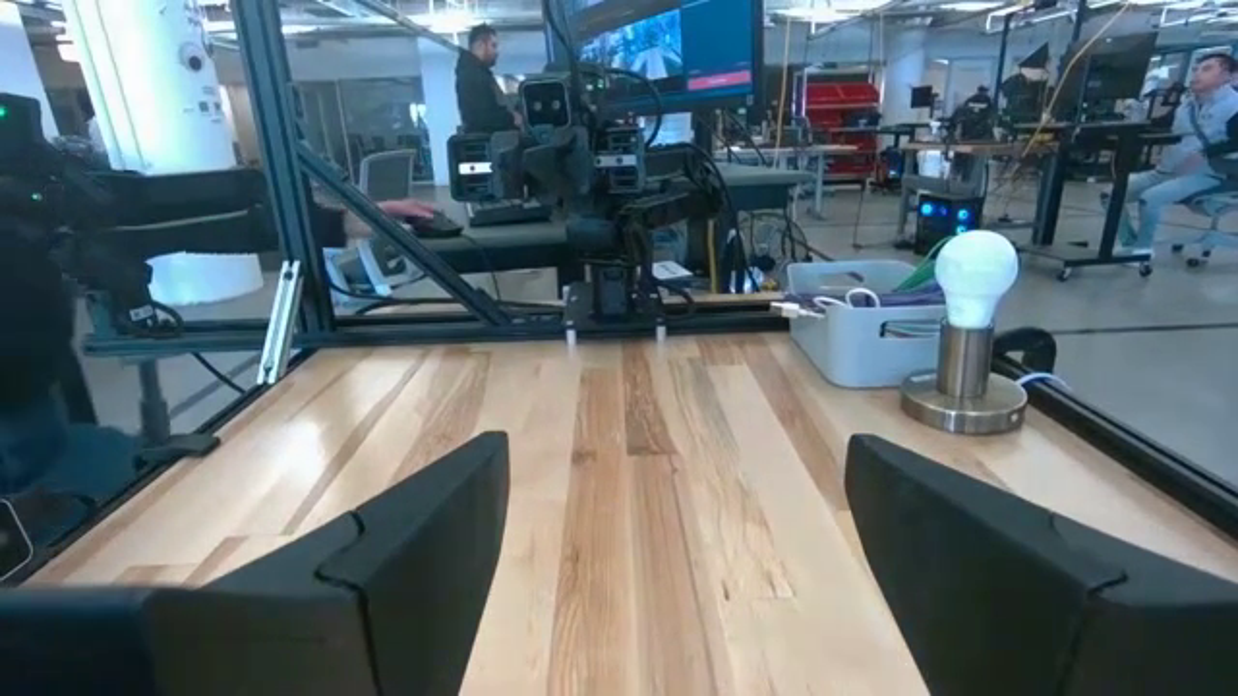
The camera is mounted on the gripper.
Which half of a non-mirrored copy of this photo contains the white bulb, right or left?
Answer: right
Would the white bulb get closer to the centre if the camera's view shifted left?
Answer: no
